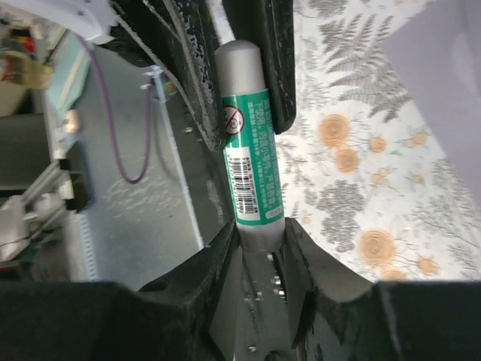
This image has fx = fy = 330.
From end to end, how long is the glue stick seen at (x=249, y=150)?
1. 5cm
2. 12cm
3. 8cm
3.
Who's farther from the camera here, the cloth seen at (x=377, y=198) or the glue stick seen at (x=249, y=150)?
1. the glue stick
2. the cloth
2.
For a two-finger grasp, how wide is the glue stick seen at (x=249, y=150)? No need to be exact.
2cm
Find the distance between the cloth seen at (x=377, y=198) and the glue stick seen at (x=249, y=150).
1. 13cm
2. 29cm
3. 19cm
2.
